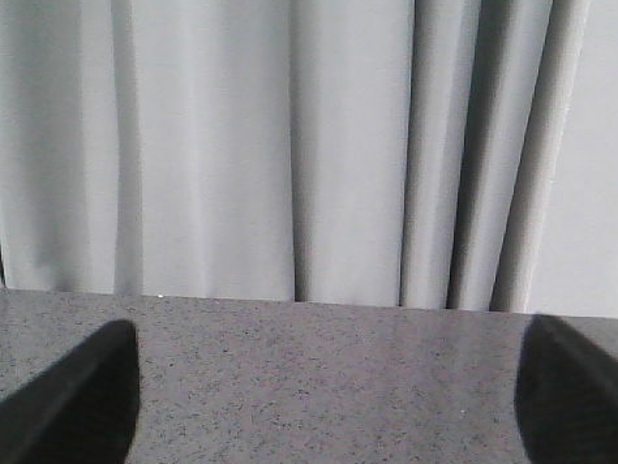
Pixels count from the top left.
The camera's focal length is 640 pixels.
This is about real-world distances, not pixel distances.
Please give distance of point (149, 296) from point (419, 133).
Approx. 32.1 cm.
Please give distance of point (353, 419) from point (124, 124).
Approx. 35.8 cm.
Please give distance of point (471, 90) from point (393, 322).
Approx. 24.5 cm.
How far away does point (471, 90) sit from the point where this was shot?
Approx. 61.9 cm.
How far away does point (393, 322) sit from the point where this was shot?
Approx. 65.0 cm.
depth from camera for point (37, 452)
Approx. 7.9 cm.
